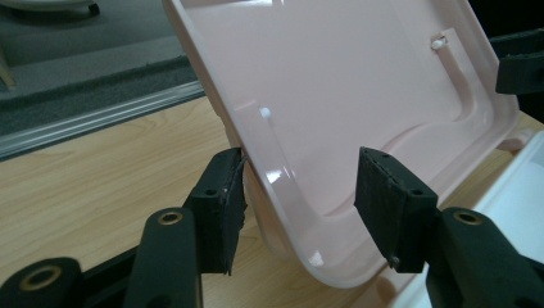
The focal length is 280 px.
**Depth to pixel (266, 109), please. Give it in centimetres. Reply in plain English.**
Along the camera's viewing axis, pixel (266, 109) is 15.1 centimetres out.

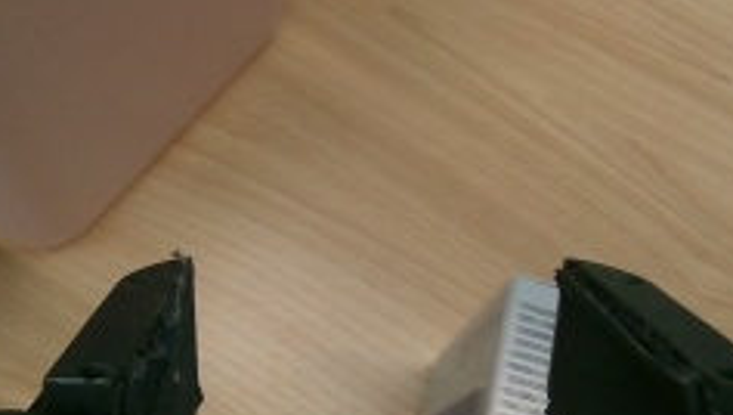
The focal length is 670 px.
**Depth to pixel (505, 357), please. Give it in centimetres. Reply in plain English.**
Along the camera's viewing axis, pixel (505, 357) is 14.8 centimetres out.

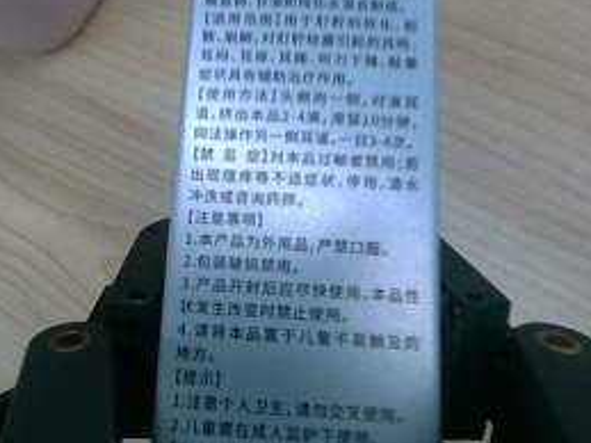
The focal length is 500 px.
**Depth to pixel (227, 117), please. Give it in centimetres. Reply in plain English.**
Along the camera's viewing axis, pixel (227, 117) is 7.3 centimetres out.

